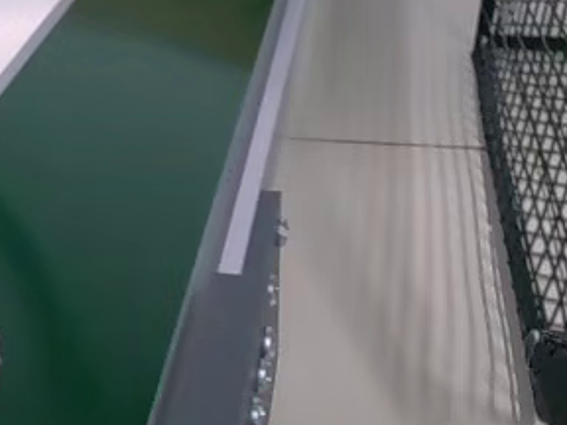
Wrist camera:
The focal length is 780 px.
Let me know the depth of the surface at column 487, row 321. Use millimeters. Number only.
264

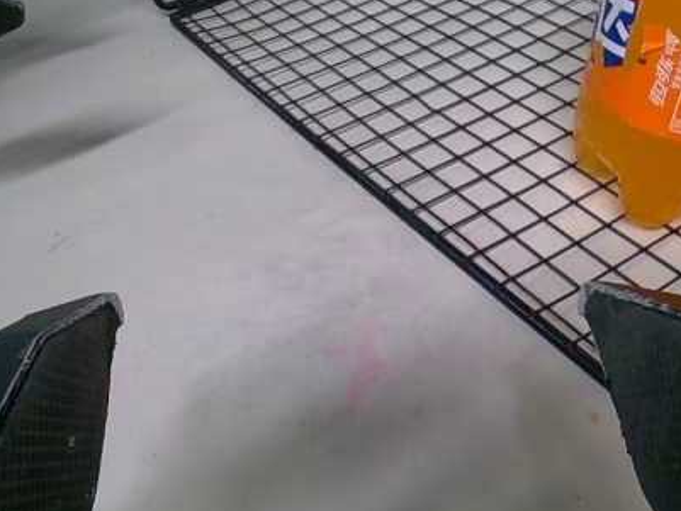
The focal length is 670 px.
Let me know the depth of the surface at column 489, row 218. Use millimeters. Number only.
207

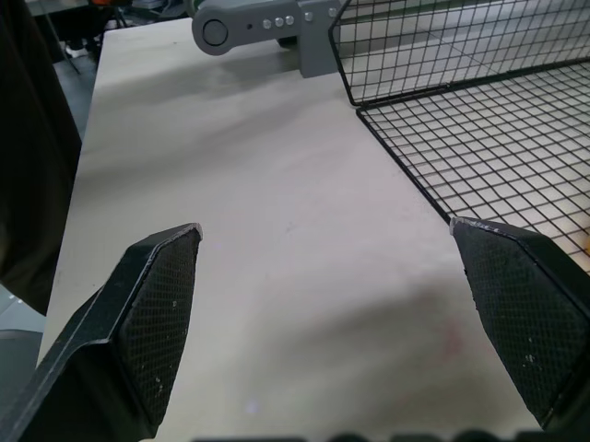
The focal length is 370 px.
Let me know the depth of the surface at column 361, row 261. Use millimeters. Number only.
203

